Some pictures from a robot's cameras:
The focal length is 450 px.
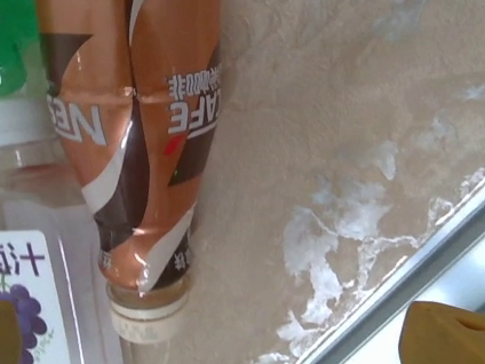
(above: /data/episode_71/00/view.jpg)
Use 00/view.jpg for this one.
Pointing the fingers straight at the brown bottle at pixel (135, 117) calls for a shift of 2.2 cm to the left and 2.5 cm up.
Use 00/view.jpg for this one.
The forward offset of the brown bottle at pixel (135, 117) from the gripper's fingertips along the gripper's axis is 5.3 cm.
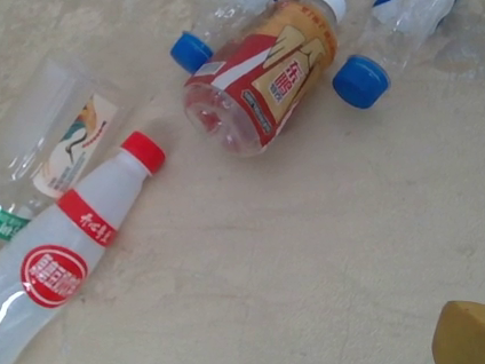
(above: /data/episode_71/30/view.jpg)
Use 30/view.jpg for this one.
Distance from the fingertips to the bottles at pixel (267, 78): 19.0 cm.
